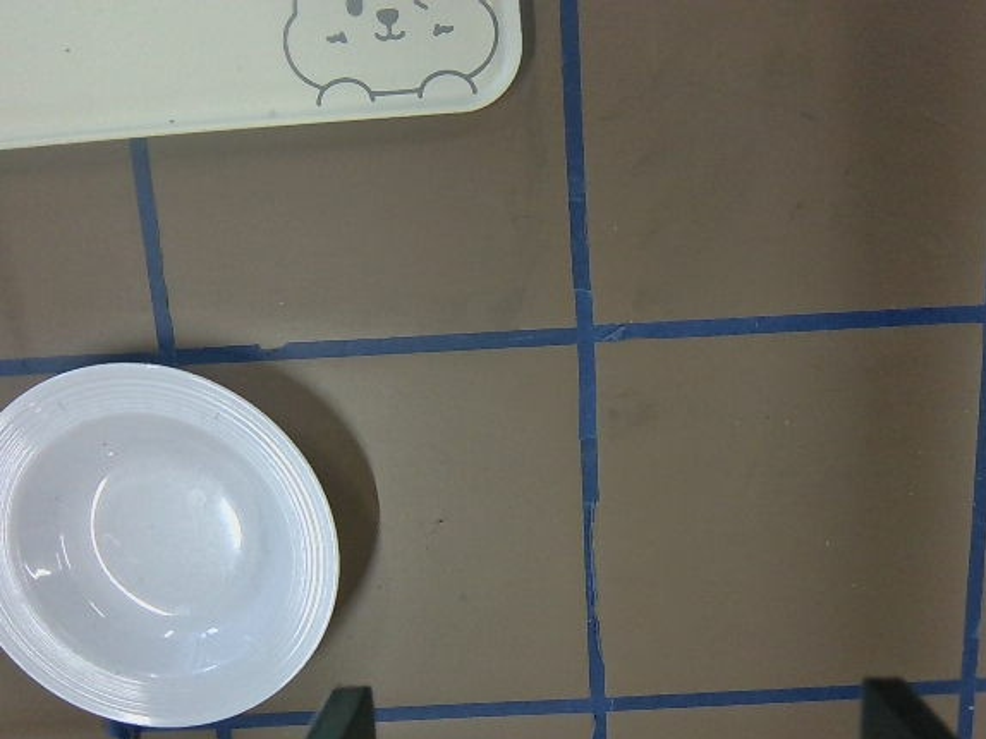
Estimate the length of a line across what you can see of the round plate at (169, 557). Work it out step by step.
Real span ~ 21.8 cm
Edge pixels: (169, 368), (169, 726)
Span in the image = 726 - 368 = 358 px
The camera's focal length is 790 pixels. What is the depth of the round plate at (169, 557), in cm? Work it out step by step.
Depth = focal length * real span / span in the image = 790 * 21.8 / 358 = 48.1 cm
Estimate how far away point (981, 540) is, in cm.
48.9
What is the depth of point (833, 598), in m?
0.497
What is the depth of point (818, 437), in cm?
47.6
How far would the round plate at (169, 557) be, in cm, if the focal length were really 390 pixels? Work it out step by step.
Depth = focal length * real span / span in the image = 390 * 21.8 / 358 = 23.7 cm
